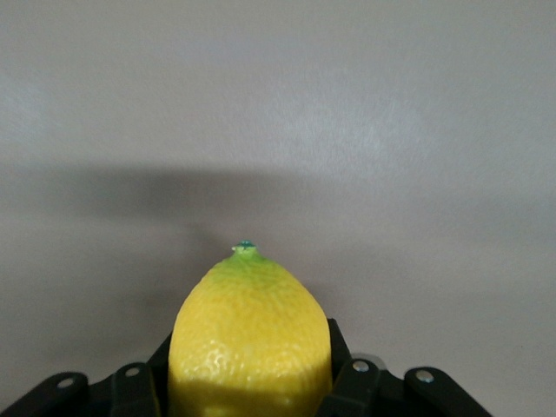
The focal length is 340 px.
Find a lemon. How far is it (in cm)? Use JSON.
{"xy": [249, 355], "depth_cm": 9.7}
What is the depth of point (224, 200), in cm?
20.2
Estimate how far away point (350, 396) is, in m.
0.09
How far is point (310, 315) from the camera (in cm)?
11.5
